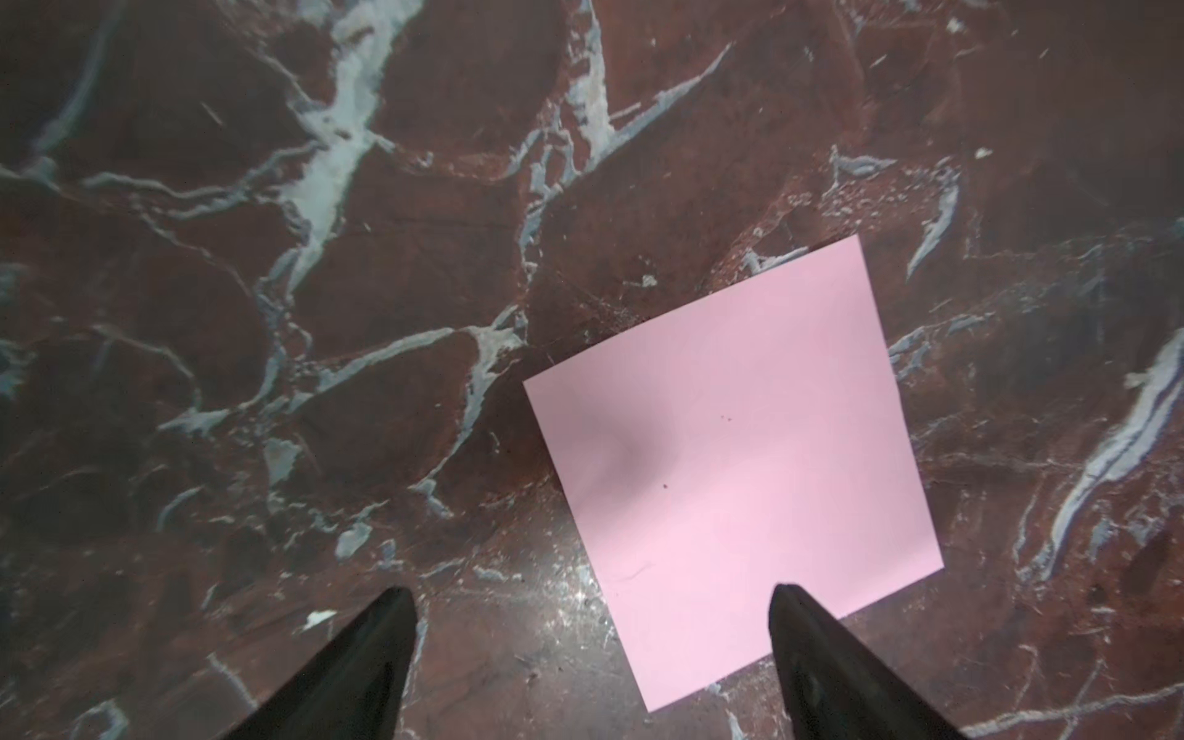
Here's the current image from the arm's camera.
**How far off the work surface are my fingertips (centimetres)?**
I'd estimate 4.3 cm.

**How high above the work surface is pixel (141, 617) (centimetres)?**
It's 0.0 cm up.

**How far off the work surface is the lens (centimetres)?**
The camera is at 13.4 cm.

